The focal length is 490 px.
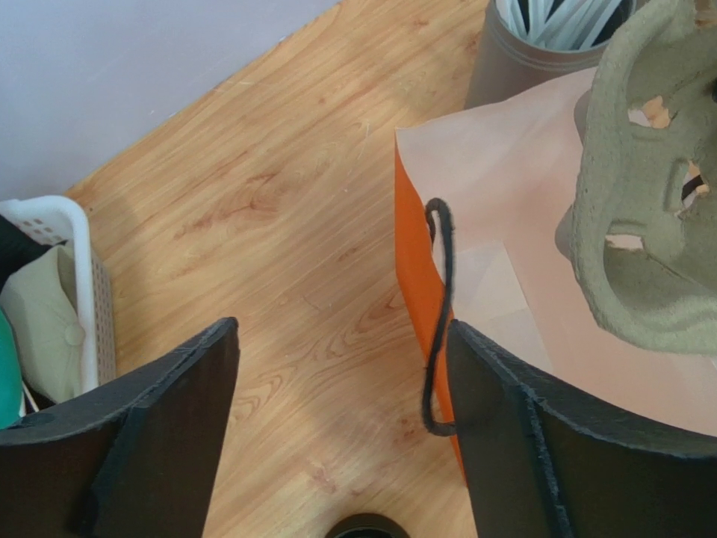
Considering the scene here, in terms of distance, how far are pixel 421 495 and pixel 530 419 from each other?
1.293 feet

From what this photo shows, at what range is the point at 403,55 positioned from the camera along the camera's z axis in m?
0.555

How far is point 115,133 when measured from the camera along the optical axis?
0.522m

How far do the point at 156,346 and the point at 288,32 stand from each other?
0.386 m

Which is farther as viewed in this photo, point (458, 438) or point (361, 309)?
point (361, 309)

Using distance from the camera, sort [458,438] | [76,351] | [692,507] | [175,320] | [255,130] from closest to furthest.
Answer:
1. [692,507]
2. [458,438]
3. [76,351]
4. [175,320]
5. [255,130]

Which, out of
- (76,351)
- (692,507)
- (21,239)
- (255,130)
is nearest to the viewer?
(692,507)

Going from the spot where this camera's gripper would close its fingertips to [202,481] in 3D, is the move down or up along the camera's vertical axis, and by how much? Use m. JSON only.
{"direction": "down", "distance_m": 0.028}

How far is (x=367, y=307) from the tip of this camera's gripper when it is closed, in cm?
33.3

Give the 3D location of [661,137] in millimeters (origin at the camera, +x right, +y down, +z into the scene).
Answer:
(111, -48, 180)

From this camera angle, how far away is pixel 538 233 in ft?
1.593

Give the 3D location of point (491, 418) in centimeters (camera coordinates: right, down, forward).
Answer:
(2.8, 3.1, 10.2)

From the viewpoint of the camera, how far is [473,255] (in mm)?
485

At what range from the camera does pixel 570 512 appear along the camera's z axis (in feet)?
0.223

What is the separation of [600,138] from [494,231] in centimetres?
36.1

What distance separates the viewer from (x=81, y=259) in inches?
15.75

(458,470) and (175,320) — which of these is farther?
(175,320)

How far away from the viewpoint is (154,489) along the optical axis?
0.081 m

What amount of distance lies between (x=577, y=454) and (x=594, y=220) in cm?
8.5

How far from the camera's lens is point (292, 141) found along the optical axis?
1.756 feet

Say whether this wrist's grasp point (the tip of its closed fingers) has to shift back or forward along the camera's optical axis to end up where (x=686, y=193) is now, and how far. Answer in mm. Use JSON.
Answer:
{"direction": "forward", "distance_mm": 38}

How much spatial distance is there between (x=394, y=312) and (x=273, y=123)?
0.827ft

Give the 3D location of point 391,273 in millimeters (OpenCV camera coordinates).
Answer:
(33, 5, 488)

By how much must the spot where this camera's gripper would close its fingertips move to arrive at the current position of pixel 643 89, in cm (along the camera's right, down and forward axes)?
(10.1, -8.1, 1.6)

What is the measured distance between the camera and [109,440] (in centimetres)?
6.6

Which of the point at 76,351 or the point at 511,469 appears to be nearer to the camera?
the point at 511,469

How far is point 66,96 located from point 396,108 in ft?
1.087
